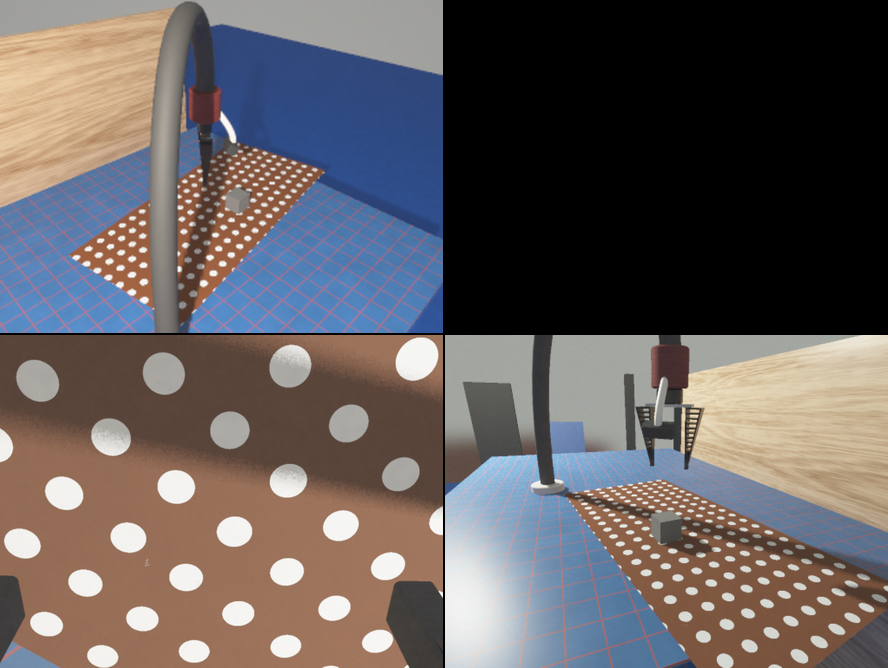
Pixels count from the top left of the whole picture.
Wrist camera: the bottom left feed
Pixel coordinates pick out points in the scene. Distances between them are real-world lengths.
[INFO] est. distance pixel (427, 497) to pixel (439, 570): 0.043 m
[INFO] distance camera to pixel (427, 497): 0.212 m
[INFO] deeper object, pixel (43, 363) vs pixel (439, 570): Pixel (439, 570)
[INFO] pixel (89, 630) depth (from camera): 0.245 m
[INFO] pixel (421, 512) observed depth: 0.215 m
